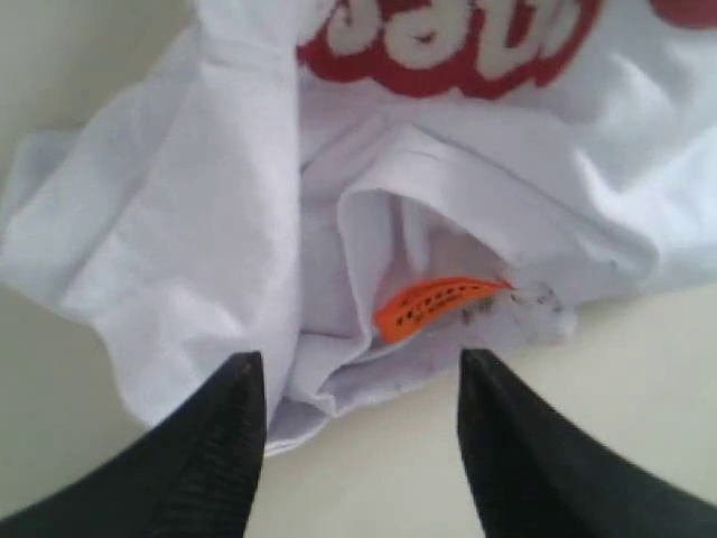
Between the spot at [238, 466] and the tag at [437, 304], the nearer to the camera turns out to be the spot at [238, 466].
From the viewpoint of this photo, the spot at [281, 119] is 16 centimetres away.
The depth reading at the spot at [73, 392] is 22 centimetres.
